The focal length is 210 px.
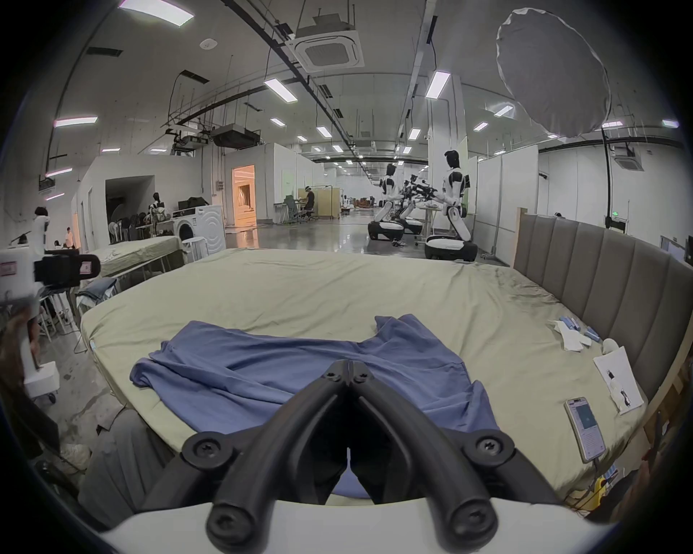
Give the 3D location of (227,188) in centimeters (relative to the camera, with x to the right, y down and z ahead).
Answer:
(-464.7, -349.8, 674.5)

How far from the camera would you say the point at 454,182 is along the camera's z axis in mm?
2095

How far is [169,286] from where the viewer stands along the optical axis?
2.285 ft

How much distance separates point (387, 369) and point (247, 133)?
788.9cm

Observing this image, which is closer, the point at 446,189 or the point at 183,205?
the point at 446,189

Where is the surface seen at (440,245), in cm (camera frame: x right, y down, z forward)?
(120.1, -41.3, 243.6)

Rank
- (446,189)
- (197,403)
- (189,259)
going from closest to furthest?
1. (197,403)
2. (189,259)
3. (446,189)

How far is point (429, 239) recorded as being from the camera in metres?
2.676

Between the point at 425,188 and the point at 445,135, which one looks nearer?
the point at 425,188

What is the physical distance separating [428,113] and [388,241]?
464.5 centimetres

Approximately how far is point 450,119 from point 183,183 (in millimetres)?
8914

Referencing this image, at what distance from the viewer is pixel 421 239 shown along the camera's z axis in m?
4.238

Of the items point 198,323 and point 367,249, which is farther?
point 367,249

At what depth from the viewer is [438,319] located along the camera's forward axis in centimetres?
51.3

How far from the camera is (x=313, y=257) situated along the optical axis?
109.2 cm

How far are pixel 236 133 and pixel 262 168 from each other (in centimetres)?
170.1

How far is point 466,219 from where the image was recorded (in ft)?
13.280

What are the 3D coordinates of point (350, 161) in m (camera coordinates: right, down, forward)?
(0.161, -4.537, 7.260)

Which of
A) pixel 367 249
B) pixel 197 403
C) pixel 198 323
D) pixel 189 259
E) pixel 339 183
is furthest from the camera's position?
pixel 339 183

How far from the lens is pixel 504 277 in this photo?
82.7cm

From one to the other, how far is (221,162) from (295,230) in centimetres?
453.7

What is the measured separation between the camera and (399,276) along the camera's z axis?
825mm

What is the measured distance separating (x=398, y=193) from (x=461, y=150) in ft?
4.960
